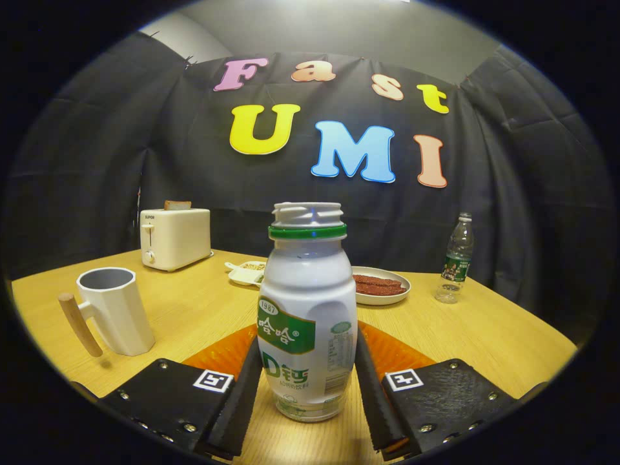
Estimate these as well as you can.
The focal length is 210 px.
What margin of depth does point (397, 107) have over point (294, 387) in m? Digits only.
0.651
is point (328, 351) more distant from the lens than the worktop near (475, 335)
no
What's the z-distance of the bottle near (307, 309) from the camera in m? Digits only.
0.086
